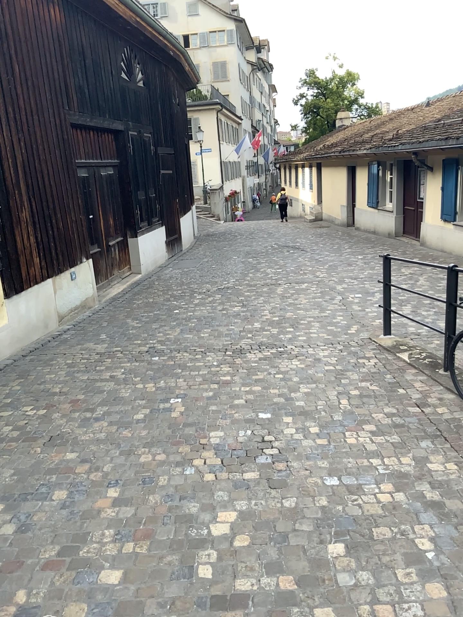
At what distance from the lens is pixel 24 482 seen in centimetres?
319

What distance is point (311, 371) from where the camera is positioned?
16.1ft

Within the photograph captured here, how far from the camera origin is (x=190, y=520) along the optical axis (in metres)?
2.69

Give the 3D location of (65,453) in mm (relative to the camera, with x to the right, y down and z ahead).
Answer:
(-1138, 1043, 3539)

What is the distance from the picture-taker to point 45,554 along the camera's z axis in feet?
8.13

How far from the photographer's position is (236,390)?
4531 mm

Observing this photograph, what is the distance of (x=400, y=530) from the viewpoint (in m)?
2.52

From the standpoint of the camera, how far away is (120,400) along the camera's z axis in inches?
175

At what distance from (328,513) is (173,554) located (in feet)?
2.70

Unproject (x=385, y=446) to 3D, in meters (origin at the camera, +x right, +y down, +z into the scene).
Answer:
(1.02, 0.95, 3.38)

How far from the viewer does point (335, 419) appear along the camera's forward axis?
384 cm

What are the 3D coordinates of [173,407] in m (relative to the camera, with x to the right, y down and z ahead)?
(-0.47, 0.87, 4.23)

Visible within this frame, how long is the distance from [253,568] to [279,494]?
2.06ft

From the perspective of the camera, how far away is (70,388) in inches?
190

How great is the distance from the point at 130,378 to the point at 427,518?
3.11 meters

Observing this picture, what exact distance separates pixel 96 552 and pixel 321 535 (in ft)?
3.58

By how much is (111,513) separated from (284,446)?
4.04 feet
